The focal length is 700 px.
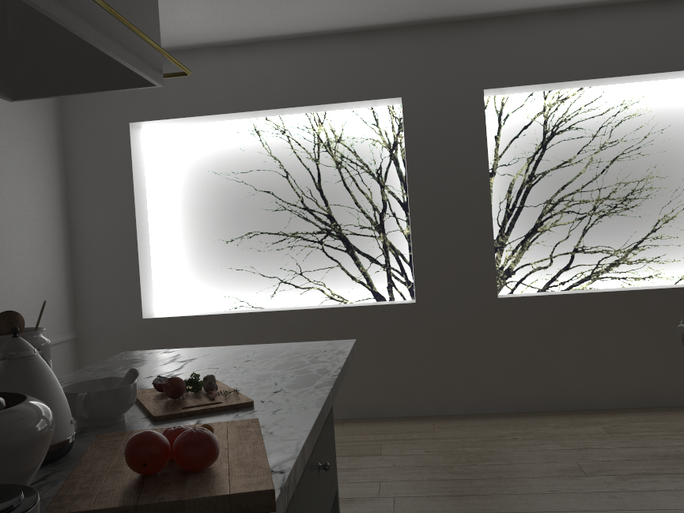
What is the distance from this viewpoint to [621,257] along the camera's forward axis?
4.59 metres

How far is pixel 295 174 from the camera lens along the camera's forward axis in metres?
4.77

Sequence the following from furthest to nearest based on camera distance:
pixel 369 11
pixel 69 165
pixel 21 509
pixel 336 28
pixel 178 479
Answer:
pixel 69 165
pixel 336 28
pixel 369 11
pixel 178 479
pixel 21 509

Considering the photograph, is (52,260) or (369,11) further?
(52,260)

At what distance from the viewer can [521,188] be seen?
4.64m

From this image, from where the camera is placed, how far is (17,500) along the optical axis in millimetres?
726

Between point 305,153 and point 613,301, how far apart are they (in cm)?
216

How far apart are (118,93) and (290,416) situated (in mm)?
3577

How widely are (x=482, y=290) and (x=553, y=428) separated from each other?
89 cm

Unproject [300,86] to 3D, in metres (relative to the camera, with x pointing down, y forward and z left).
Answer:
(-1.06, 4.34, 0.26)

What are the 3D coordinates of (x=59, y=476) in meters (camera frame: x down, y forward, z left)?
(0.35, 1.11, 0.45)

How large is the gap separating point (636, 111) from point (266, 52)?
7.85 ft

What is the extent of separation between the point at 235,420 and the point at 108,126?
142 inches

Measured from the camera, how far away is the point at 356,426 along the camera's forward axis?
414 cm

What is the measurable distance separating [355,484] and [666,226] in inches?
108

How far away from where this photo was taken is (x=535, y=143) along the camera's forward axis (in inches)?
182

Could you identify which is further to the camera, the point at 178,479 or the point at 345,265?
the point at 345,265

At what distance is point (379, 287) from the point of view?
473 centimetres

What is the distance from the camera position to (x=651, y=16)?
4.15 meters

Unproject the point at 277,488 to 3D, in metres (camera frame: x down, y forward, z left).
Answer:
(0.33, 1.00, 0.09)

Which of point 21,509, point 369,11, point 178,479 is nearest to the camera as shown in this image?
point 21,509

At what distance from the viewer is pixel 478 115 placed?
425 centimetres

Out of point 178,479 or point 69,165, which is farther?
point 69,165
